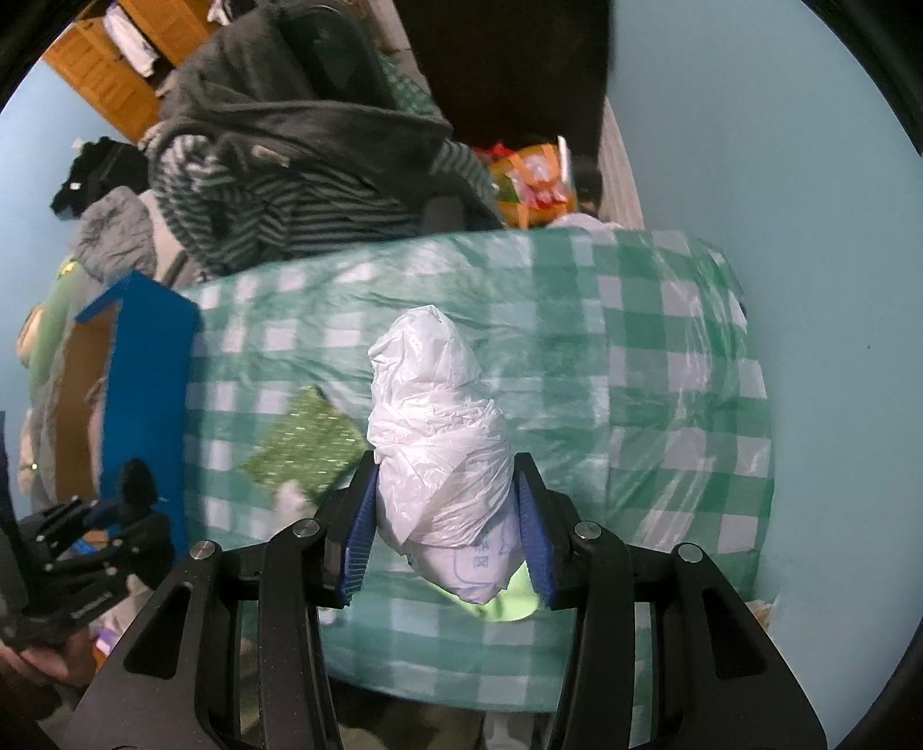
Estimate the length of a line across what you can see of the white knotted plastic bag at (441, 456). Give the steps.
Physical size ≈ 4.2 cm
Endpoints: (378, 464), (509, 448)
Size in the image = √((509 - 378)² + (464 - 448)²) = 132 px
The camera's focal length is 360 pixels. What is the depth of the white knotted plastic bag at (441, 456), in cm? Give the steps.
Distance = focal length × physical size / size in the image = 360 × 4.2 / 132 = 11.5 cm
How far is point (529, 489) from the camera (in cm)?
9.9
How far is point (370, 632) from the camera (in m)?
0.223
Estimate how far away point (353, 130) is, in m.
0.334
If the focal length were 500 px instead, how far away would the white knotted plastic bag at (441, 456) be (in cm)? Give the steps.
Distance = focal length × physical size / size in the image = 500 × 4.2 / 132 = 15.9 cm
